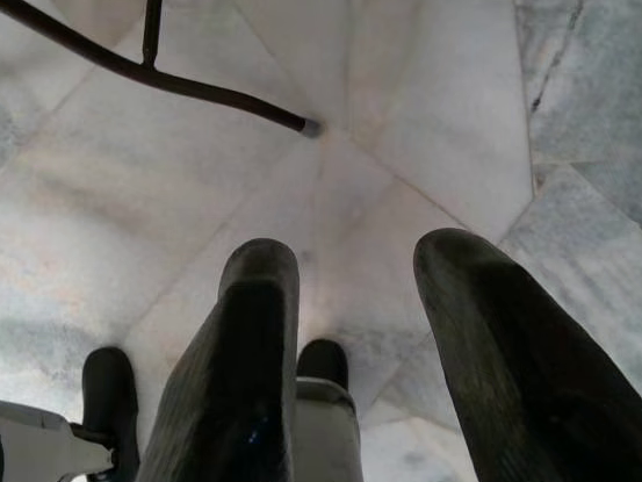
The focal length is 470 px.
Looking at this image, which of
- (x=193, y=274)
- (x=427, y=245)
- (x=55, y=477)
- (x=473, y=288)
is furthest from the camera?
(x=193, y=274)

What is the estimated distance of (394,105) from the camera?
0.683 meters

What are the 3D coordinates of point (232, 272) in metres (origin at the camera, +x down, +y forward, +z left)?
(0.006, 0.087, 0.016)

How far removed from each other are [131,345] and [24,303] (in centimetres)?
17.2

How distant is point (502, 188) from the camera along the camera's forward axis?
2.186ft

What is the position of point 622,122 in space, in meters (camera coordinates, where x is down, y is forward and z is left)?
(-0.169, 0.676, -0.429)

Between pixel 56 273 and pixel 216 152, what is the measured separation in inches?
11.38

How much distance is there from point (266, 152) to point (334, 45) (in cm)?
19.2

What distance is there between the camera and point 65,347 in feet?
2.137

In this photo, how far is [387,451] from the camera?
62.5 centimetres

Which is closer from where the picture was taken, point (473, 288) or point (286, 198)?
point (473, 288)

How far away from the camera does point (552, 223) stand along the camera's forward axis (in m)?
0.660

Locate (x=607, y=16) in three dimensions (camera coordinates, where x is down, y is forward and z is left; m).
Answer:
(-0.331, 0.699, -0.423)

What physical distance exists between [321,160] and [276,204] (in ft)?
0.294

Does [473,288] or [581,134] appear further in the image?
[581,134]

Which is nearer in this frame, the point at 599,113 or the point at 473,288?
the point at 473,288

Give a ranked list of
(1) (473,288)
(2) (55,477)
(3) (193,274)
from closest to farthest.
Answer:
(1) (473,288)
(2) (55,477)
(3) (193,274)

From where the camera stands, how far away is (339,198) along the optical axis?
0.667 m

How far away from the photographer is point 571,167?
0.669m

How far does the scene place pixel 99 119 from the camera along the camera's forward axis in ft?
2.266

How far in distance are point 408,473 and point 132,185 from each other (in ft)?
1.805

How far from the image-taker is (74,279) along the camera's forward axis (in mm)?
663

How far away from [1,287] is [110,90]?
1.085ft
